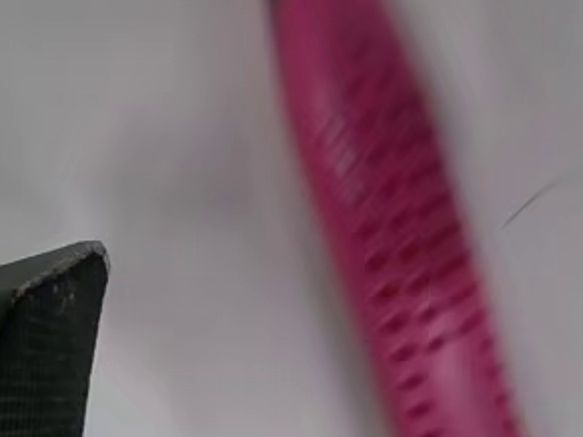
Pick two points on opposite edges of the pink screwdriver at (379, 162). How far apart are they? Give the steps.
True span ~ 2.0 cm
Edges: (308, 185), (440, 144)
Span in pixels = sqrt((440 - 308)**2 + (185 - 144)**2) = 138 px
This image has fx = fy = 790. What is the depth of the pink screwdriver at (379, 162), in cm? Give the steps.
Depth = focal length * true span / span in pixels = 790 * 2.0 / 138 = 11.4 cm
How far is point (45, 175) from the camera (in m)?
0.100
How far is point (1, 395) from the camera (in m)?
0.067
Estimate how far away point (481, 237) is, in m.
0.115
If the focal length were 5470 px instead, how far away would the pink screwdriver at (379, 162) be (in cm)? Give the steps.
Depth = focal length * true span / span in pixels = 5470 * 2.0 / 138 = 79.3 cm
